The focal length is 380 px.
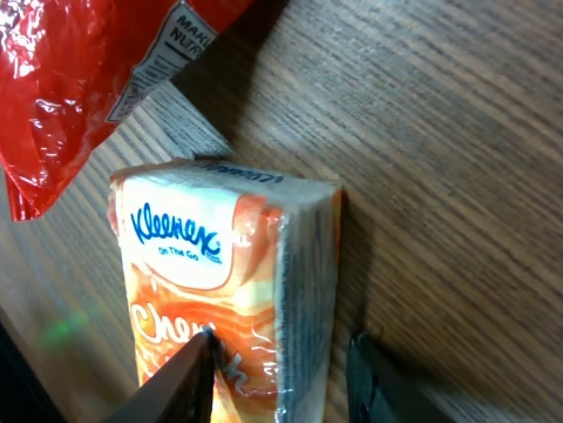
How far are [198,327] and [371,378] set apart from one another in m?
0.040

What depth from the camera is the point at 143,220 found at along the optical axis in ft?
0.287

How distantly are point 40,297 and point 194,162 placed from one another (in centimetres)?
16.5

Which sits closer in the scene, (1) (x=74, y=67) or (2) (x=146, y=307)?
(1) (x=74, y=67)

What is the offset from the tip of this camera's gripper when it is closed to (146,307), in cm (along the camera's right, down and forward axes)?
(-3.5, -1.0, 0.3)

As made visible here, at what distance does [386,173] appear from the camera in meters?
0.080

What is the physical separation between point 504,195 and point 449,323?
0.030 metres

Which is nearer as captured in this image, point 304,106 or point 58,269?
point 304,106

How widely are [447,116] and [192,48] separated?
2.16 inches

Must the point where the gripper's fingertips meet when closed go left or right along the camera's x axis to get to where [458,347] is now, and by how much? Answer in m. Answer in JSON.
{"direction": "right", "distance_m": 0.038}

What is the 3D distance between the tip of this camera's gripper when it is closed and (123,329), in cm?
9.9

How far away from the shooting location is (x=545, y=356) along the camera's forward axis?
2.82 inches

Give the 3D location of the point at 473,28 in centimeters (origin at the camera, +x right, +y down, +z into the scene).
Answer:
(3.3, -3.1, 6.5)

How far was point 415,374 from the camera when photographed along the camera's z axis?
8.9 centimetres

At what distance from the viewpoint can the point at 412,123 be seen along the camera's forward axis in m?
0.075

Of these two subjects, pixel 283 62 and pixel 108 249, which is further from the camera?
pixel 108 249

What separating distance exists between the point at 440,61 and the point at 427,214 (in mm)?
29

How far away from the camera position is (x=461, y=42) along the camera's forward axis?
2.61 inches

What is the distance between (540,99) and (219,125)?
0.072 m

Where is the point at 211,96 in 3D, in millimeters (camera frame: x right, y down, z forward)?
(-19, -31, 102)

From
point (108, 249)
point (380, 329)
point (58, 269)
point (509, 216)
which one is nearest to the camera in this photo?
point (509, 216)

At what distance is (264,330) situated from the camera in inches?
3.07

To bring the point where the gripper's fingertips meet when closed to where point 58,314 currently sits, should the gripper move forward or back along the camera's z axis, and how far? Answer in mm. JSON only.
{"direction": "forward", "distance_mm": 108}

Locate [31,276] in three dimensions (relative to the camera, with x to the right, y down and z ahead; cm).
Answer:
(-14.0, 3.6, 21.1)

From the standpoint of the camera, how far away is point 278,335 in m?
0.078

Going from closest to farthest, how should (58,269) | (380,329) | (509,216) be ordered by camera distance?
(509,216) → (380,329) → (58,269)

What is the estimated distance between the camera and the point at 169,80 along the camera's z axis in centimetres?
10.9
